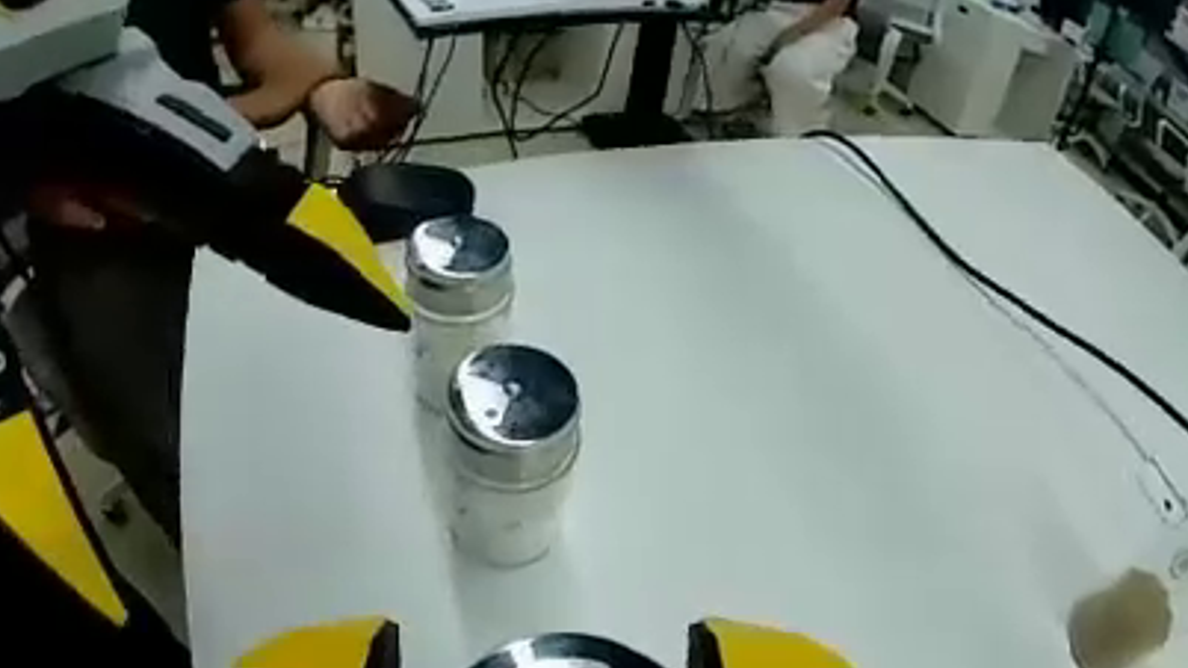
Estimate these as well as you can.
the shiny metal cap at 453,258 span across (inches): 1.6
